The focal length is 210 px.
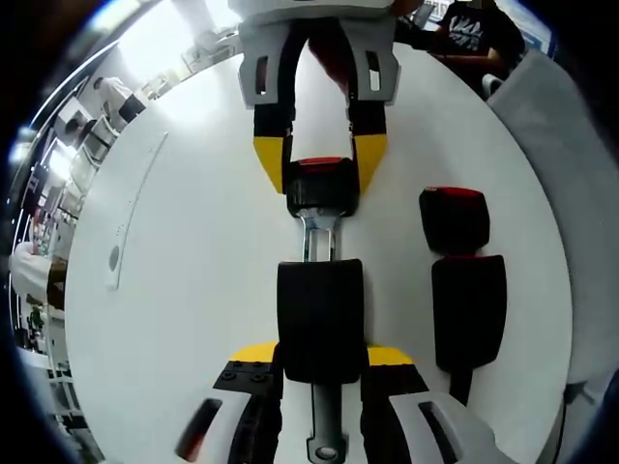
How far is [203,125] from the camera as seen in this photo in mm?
234

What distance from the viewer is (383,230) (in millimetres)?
144

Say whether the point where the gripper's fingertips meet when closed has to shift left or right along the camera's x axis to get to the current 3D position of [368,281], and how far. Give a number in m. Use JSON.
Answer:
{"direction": "right", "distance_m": 0.030}

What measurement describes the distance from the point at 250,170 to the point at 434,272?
0.179 metres

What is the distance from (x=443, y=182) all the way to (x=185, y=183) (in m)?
0.270

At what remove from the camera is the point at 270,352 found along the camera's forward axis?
9.0cm

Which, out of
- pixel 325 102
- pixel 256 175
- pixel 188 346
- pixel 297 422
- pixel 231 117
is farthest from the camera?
pixel 231 117

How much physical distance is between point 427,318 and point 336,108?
228mm

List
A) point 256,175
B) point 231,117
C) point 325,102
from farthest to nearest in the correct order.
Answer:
1. point 231,117
2. point 325,102
3. point 256,175

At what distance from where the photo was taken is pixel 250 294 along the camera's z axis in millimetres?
143

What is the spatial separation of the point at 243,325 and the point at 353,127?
15.5cm

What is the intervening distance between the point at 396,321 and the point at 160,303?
8.27 inches

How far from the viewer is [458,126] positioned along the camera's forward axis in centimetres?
16.9

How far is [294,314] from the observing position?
0.353 ft

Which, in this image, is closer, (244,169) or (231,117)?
(244,169)

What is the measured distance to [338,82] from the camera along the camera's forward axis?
0.384 ft

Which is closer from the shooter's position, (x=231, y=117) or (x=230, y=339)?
(x=230, y=339)

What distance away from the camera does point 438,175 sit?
5.99 inches

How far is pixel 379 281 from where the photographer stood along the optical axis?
13.3 centimetres

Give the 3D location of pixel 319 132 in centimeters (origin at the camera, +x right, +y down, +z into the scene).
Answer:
(0.1, -11.5, 18.5)

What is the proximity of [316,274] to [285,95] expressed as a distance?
112mm

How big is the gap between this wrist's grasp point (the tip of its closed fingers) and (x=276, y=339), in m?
0.037

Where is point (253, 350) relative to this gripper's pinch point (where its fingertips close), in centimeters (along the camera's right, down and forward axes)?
(-3.6, -0.6, -2.5)

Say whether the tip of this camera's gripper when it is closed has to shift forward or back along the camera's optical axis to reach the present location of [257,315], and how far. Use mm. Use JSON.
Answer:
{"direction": "forward", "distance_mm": 22}

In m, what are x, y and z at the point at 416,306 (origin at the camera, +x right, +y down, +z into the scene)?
(0.066, 0.041, 0.124)

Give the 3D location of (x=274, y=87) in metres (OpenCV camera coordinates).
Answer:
(-0.027, -0.096, 0.094)

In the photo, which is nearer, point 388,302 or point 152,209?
point 388,302
